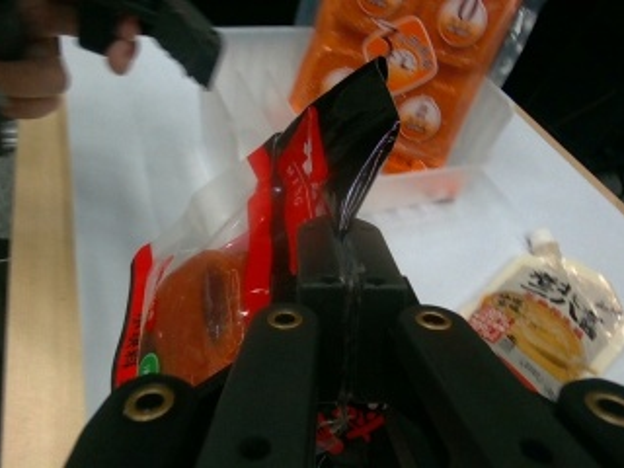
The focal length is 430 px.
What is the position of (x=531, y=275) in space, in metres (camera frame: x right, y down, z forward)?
(0.174, 0.033, 0.344)

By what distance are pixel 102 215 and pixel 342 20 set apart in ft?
0.789

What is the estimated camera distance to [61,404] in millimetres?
224

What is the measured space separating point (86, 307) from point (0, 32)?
153mm

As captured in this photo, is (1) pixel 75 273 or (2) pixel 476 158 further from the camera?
(2) pixel 476 158

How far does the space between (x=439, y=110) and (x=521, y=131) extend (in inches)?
7.86

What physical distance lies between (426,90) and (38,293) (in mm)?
324

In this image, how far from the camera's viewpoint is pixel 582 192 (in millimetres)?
451

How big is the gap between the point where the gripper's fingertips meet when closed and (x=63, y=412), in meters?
0.199

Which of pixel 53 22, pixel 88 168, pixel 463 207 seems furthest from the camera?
pixel 463 207

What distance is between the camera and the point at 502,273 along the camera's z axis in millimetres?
345

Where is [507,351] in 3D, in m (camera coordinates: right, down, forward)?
(0.126, 0.076, 0.278)

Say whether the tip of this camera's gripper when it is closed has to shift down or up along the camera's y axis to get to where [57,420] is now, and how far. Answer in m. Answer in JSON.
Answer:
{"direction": "down", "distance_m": 0.094}

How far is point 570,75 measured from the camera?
54.67 inches

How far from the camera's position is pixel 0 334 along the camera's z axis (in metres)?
0.268

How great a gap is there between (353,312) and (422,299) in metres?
0.252

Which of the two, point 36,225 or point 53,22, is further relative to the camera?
point 36,225

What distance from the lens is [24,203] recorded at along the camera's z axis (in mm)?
305

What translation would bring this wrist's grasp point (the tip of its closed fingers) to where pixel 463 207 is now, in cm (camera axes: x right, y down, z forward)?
(13.4, -3.0, 28.0)

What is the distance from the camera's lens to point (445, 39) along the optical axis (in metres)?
0.337

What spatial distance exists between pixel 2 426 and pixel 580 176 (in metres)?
0.543

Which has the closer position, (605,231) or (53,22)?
(53,22)

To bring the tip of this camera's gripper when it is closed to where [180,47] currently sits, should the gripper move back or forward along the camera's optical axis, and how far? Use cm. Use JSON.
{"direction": "forward", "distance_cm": 7.6}

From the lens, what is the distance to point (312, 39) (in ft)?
1.168

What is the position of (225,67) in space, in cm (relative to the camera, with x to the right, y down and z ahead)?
(-7.1, -13.6, 34.1)

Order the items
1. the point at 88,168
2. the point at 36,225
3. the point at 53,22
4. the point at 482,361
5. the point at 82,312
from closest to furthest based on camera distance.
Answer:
1. the point at 482,361
2. the point at 53,22
3. the point at 82,312
4. the point at 36,225
5. the point at 88,168

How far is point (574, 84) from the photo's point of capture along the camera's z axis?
4.566 feet
